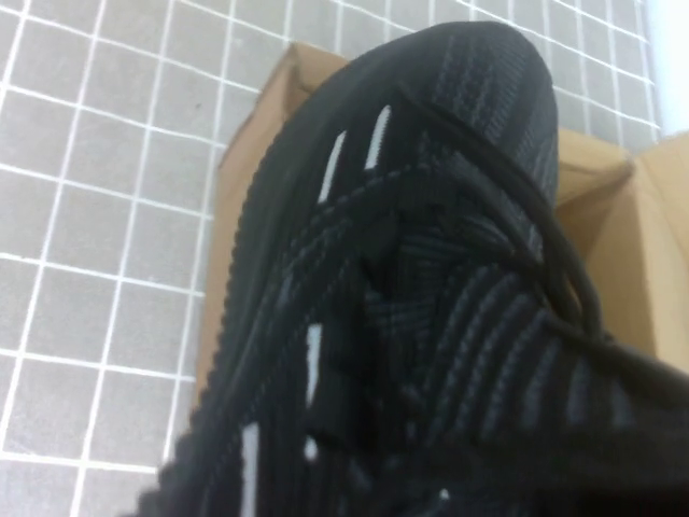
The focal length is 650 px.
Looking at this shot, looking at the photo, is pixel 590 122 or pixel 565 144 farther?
pixel 590 122

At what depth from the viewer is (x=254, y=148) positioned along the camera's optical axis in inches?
12.38

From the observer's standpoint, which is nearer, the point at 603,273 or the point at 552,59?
the point at 603,273

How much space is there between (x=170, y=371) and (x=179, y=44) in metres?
0.208

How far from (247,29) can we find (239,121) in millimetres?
72

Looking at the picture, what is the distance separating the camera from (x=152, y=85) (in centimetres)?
39.7

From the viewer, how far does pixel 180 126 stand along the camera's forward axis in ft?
1.301

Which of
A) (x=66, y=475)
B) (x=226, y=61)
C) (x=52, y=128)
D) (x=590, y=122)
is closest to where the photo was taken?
(x=66, y=475)

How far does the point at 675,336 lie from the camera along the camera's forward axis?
36.5cm

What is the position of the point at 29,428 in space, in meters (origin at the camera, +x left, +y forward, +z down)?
(0.147, 0.314, 0.078)

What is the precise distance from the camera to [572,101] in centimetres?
56.6

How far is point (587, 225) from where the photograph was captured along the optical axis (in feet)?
1.287

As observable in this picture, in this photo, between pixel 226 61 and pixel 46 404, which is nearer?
pixel 46 404

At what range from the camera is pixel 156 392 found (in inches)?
13.52

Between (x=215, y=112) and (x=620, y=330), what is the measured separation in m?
0.271

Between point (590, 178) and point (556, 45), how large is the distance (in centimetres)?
25.0

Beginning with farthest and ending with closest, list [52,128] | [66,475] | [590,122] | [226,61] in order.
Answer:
1. [590,122]
2. [226,61]
3. [52,128]
4. [66,475]

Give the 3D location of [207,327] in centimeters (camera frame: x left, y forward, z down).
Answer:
(6.9, 35.0, 3.4)

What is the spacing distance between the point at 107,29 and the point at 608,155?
1.003 feet

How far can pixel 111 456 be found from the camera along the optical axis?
1.067ft

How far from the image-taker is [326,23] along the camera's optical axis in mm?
473

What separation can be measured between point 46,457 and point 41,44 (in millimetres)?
229

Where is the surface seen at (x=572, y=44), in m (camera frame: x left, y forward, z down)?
(-0.214, 0.590, -0.200)
